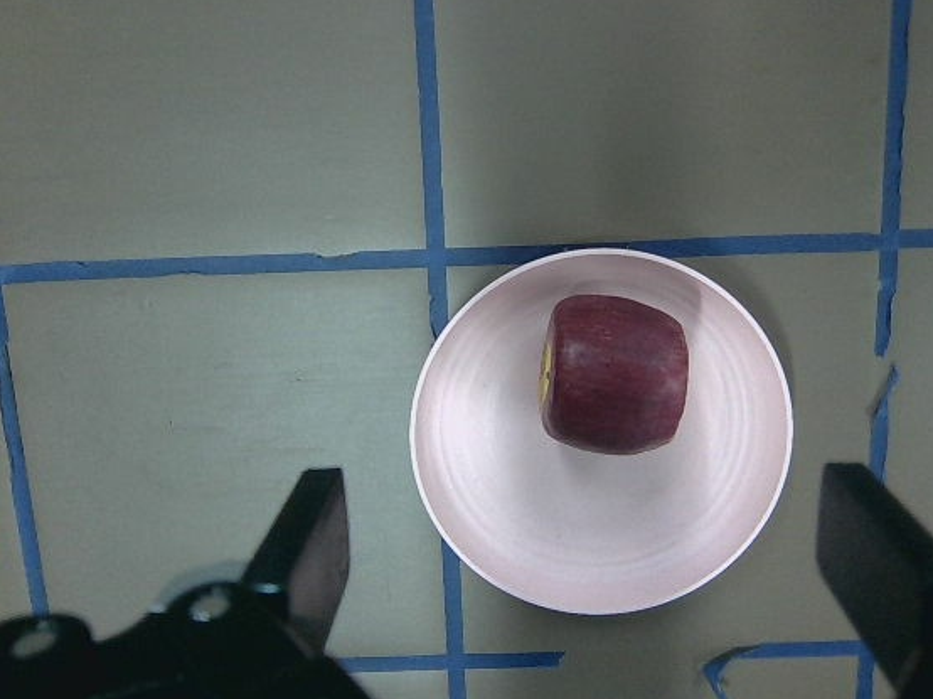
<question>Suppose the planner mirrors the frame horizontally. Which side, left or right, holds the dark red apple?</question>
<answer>left</answer>
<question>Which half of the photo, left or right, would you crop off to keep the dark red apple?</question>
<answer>left</answer>
